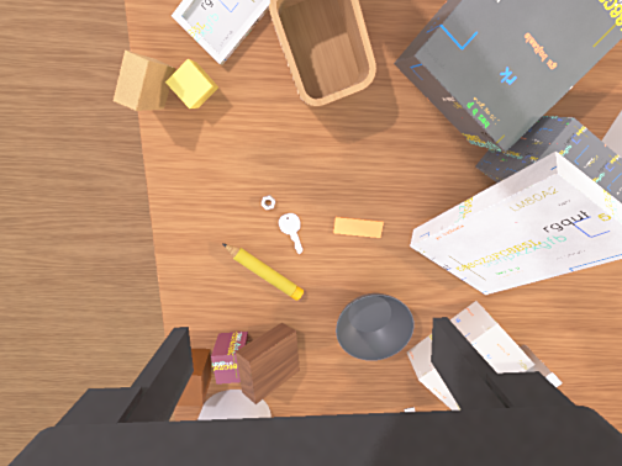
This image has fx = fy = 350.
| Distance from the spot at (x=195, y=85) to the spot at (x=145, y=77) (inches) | 2.2 |
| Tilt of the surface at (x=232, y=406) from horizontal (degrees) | 86 |
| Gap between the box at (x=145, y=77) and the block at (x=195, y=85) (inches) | 0.2 |
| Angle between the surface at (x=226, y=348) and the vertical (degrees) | 0 |
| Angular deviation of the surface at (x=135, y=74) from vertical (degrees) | 90 |
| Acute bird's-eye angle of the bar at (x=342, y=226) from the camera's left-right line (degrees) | 7 |
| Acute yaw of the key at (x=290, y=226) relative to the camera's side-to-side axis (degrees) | 73 |
